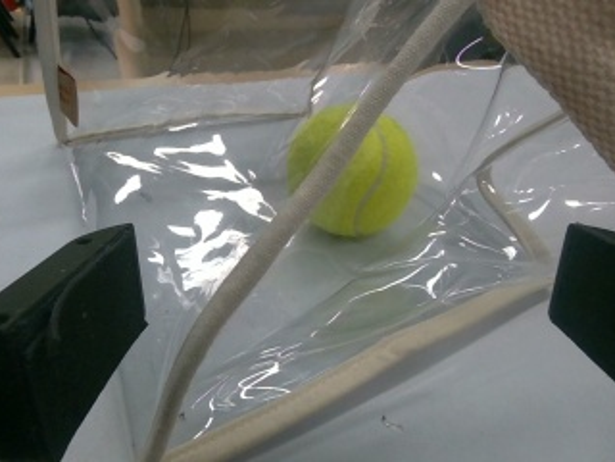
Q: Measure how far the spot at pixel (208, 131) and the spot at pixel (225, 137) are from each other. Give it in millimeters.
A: 15 millimeters.
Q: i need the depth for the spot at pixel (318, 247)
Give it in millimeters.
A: 224 millimeters.
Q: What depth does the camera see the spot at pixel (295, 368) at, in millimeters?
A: 165 millimeters.
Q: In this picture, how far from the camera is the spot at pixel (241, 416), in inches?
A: 5.5 inches.
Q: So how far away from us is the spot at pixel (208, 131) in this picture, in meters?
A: 0.321 meters.
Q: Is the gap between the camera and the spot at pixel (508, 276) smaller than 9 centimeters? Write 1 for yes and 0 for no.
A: 0
